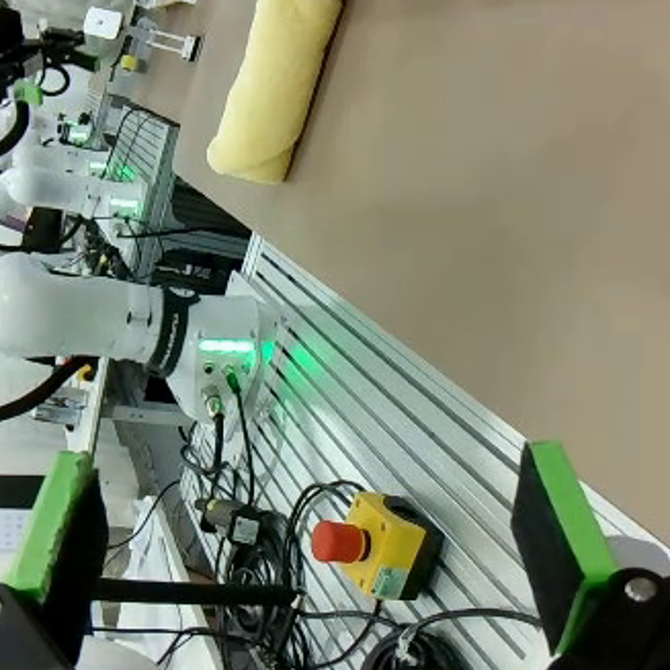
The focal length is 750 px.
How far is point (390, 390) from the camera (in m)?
0.753
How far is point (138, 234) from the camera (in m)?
1.968
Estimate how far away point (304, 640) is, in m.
0.787
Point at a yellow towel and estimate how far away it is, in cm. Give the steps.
Pixel: (277, 70)
Edge pixels: (243, 61), (319, 86)
Size in pixels = sqrt((319 - 243)**2 + (86 - 61)**2) = 80 px
Physical size ~ 7.5 cm
Distance = focal length * physical size / size in pixels = 750 * 7.5 / 80 = 70.3 cm
